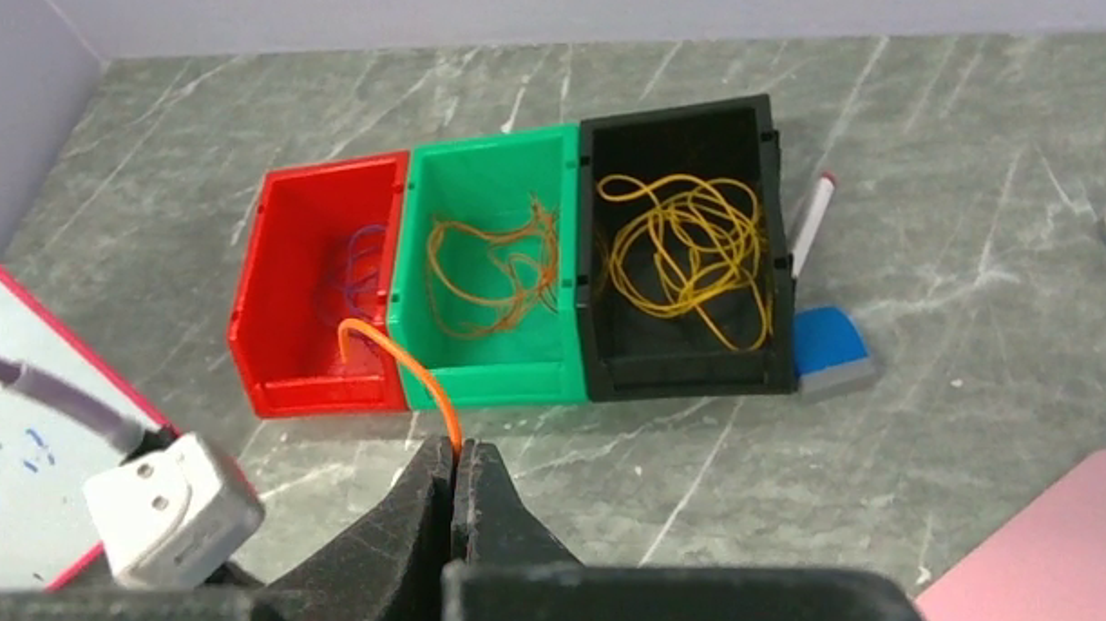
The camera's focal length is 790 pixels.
Question: I'm curious, is the blue eraser narrower than 9 cm? Return a boolean.
Answer: true

Question: Taking the blue eraser as the starting point, is the pink clipboard @ [1085, 614] up or down in the frame?
Answer: down

Question: Keeping the blue eraser where it is, which way must the pink clipboard @ [1085, 614] be moved to reach it, right or left?
Answer: left

